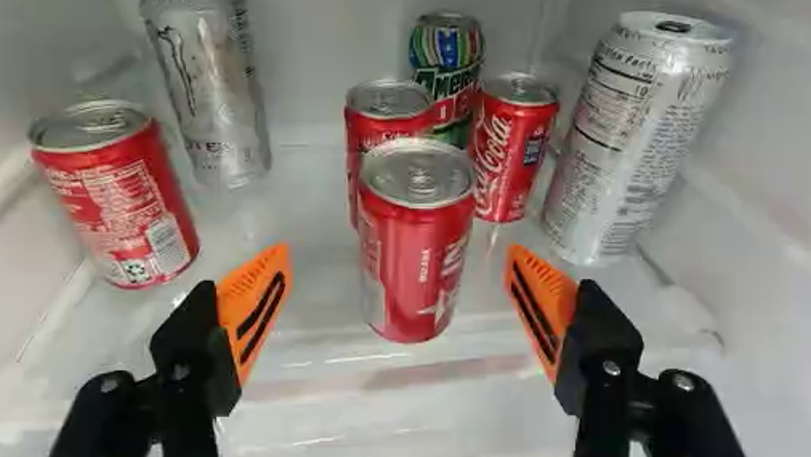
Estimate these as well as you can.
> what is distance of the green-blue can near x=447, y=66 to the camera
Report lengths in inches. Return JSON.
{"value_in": 12.7}
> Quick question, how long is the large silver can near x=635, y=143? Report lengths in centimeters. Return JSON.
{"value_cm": 16.1}
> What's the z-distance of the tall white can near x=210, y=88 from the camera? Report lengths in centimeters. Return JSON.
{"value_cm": 26.5}
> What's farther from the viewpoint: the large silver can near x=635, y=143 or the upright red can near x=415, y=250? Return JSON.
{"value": "large silver can"}
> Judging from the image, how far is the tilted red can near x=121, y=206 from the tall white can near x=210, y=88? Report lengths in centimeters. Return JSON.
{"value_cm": 10.2}
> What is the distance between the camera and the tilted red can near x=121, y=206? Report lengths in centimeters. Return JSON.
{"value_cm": 20.1}
